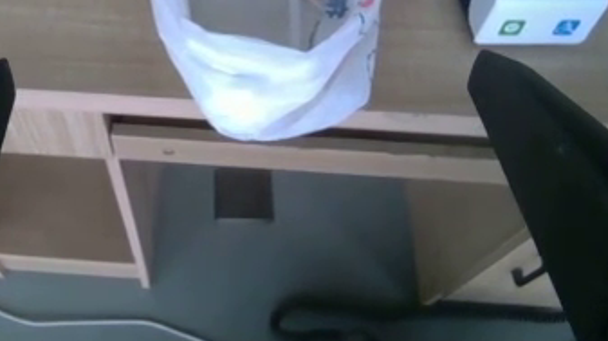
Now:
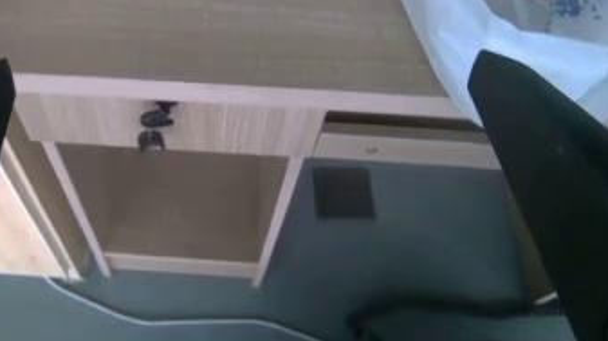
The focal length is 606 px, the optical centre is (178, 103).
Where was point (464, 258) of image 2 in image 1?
[357, 260]
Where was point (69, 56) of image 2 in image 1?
out of view
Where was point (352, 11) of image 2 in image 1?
[125, 12]
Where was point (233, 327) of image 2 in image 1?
[119, 328]
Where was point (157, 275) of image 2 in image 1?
[49, 275]
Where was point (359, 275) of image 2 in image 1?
[251, 276]
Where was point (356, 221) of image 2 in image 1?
[251, 222]
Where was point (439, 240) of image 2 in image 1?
[334, 242]
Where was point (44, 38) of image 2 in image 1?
out of view
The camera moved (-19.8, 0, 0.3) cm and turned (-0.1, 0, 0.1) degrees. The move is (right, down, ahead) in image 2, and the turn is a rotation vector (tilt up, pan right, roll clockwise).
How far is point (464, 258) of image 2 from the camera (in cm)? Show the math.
In image 1: (357, 260)
Lens distortion: small
Without the rotation = (357, 260) rotated by (0.1, 0, -0.1) degrees = (357, 259)
Disparity in x = 357 − 464 = -107 px
Pixels from centre = 357 − 178 = 179 px
Depth = (focal length × move right − pixels from centre × move ahead) / disparity = (606 × (-19.8) − 179 × 0.3) / (-107) = (-11998.8 − 53.7) / (-107) = -12052.5 / (-107) = 112.6 cm
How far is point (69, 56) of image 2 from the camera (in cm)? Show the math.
In image 1: out of view, so can't triangulate
Depth by eye ≈ 49.5 cm
